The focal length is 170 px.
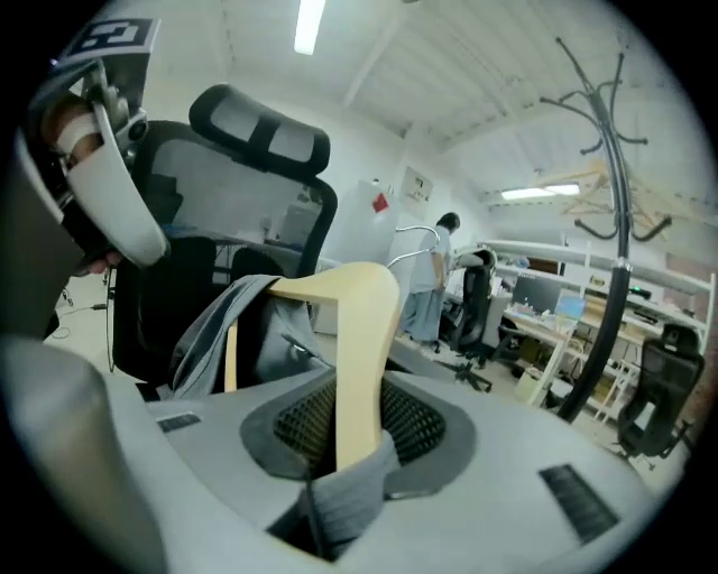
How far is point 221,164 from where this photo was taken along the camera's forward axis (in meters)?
0.28

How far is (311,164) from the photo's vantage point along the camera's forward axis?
37.9 centimetres

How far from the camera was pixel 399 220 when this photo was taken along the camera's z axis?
196.4 cm

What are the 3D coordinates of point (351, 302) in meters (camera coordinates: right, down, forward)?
(-0.006, 0.012, 0.119)

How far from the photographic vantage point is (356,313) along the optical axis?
11.4cm

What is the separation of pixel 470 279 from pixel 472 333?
0.47 m

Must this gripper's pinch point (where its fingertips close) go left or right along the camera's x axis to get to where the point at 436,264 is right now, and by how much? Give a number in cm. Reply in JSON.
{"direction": "right", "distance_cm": 69.4}

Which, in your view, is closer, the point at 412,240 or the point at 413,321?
the point at 413,321

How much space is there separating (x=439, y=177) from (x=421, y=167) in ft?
1.15

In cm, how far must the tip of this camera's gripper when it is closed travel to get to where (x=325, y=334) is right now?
157.6

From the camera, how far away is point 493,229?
2985mm

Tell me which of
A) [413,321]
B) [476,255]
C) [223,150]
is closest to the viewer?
[223,150]

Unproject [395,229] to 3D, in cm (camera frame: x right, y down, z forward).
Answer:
(35.0, -54.4, 158.4)

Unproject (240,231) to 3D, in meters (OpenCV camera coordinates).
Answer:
(-0.273, -0.123, 0.333)

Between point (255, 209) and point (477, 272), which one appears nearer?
point (255, 209)

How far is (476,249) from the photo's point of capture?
3.686 ft

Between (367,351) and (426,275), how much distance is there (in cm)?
149.4

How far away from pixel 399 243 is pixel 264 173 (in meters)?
1.86

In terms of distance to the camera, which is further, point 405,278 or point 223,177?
point 405,278

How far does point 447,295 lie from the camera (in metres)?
2.48

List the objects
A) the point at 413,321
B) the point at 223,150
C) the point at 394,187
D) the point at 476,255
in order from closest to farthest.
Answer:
1. the point at 223,150
2. the point at 476,255
3. the point at 413,321
4. the point at 394,187

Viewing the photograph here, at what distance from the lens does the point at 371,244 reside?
153.8 cm

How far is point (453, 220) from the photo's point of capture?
1549 millimetres

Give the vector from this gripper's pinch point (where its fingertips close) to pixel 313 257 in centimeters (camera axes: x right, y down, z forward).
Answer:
(-11.7, -12.8, 33.9)

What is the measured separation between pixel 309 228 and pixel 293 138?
0.826ft

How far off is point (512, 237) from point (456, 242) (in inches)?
70.90

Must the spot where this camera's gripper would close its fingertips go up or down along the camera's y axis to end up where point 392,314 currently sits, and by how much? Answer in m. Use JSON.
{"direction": "up", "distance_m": 0.034}
